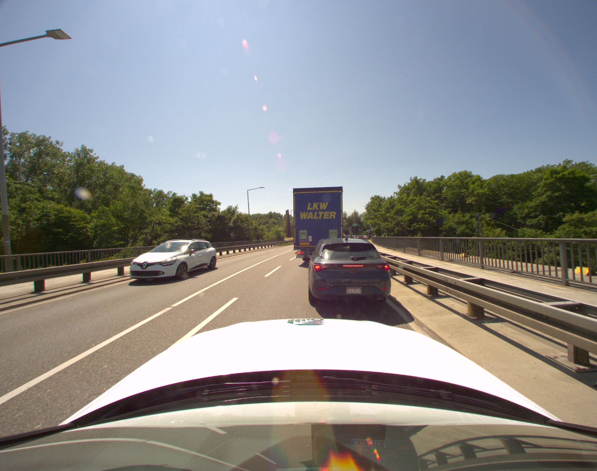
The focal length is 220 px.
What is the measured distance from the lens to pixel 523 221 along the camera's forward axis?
51.0m

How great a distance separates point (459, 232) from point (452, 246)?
40.6m

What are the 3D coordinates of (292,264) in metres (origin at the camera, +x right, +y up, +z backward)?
(-0.53, -1.62, -11.94)

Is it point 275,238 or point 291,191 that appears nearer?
point 291,191

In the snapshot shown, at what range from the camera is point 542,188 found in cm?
4700

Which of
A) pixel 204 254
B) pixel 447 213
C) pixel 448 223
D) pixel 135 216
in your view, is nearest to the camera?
pixel 204 254

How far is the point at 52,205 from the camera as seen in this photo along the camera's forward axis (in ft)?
100

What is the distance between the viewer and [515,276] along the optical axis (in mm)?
5811

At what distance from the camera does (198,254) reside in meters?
9.63

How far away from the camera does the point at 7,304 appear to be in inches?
203

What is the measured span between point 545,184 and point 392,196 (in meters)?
29.5

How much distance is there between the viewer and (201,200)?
110 ft

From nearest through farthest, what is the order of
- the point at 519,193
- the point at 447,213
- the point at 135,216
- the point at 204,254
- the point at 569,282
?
the point at 569,282 < the point at 204,254 < the point at 135,216 < the point at 447,213 < the point at 519,193

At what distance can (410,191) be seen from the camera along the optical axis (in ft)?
201

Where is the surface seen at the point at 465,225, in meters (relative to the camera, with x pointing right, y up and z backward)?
(30.67, 1.70, -42.20)

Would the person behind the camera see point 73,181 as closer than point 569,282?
No

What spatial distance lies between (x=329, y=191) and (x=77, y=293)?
10.1 m

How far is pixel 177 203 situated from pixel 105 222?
54.5ft

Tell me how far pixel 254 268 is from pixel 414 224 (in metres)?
40.3

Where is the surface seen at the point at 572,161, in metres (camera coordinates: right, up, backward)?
(67.52, 18.14, -56.03)

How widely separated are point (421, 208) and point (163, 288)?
53.5 meters

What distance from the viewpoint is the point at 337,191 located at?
11.6 metres

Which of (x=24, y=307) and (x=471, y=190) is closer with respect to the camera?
(x=24, y=307)
